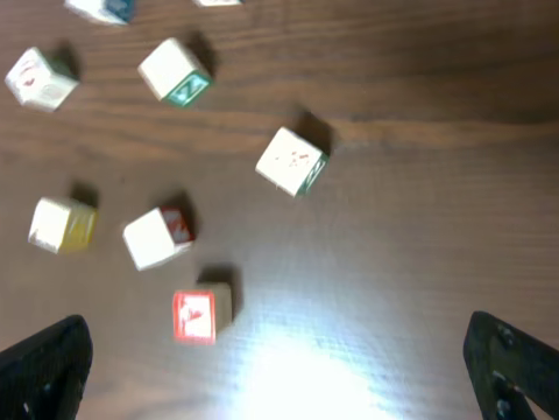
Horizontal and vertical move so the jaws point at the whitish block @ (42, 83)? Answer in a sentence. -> 17.1 centimeters left and 4.0 centimeters up should do it.
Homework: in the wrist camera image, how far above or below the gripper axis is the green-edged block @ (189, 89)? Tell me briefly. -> 3.7 centimeters up in the tool frame.
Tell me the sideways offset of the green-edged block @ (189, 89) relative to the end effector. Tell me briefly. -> Should be 5.8 centimeters left.
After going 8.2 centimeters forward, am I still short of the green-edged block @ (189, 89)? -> yes
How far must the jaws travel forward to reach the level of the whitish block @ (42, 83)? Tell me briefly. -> 22.0 centimeters more.
